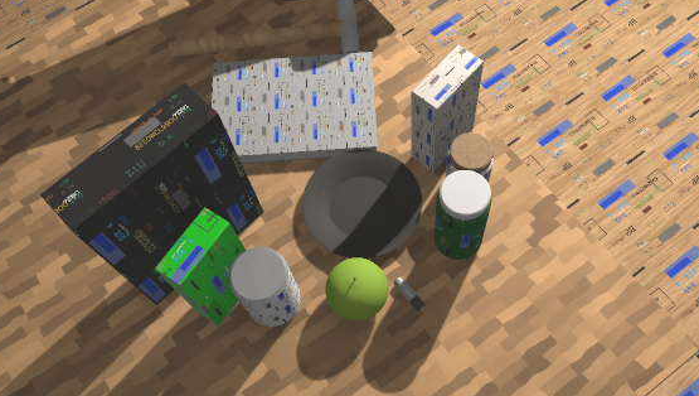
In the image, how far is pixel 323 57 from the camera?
108.5 cm

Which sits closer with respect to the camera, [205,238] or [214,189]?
[205,238]

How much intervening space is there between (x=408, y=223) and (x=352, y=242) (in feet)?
0.273

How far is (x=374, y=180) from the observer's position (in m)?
1.008

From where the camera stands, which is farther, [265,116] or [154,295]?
[265,116]

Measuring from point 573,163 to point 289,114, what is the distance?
1.091 metres

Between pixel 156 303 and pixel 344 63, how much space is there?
450 mm

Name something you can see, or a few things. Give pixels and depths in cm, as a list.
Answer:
- plate [362, 203]: 99.4 cm
- book [296, 106]: 105.0 cm
- box [445, 106]: 87.9 cm
- can [265, 286]: 83.9 cm

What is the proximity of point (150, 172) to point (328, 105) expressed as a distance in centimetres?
36.3

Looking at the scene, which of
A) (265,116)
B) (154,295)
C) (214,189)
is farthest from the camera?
(265,116)

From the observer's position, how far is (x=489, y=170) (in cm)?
92.3

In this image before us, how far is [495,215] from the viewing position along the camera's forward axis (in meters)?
0.974

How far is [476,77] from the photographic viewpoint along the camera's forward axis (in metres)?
0.905

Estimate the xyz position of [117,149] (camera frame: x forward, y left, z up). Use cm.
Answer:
(76.1, 24.9, 5.2)

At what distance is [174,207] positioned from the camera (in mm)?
830

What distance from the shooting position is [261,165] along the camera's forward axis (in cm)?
103.9

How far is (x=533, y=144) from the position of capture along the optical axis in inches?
75.39

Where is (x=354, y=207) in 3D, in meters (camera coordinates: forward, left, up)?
(0.993, -0.007, -0.013)
